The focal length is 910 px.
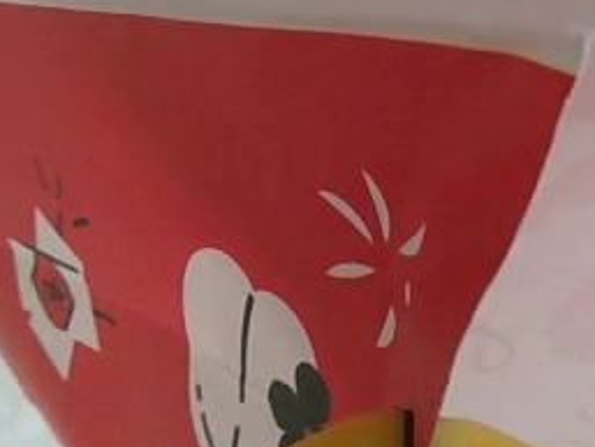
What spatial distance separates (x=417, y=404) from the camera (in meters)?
0.089

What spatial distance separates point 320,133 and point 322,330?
0.026 m

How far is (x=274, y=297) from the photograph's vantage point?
0.112 m

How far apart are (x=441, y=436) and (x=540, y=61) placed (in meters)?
0.040

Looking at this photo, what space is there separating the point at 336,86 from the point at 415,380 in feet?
0.097

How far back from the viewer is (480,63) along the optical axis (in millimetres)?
67

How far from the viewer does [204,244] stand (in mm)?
123

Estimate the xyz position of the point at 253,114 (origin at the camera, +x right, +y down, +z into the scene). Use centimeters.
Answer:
(-0.5, -1.2, 10.0)

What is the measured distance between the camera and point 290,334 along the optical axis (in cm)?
11.2

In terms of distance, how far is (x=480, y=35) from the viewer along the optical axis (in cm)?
6.7

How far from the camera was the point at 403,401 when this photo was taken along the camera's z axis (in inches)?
3.66

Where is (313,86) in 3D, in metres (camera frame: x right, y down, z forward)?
(0.002, -0.013, 0.088)

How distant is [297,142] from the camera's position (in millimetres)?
94

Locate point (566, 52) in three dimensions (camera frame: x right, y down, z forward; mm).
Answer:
(18, -12, 60)

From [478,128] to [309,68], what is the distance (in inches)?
0.88

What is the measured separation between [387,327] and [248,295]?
0.030 meters

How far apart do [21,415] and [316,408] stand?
0.265 meters

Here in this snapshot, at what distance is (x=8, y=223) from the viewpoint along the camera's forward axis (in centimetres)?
20.1
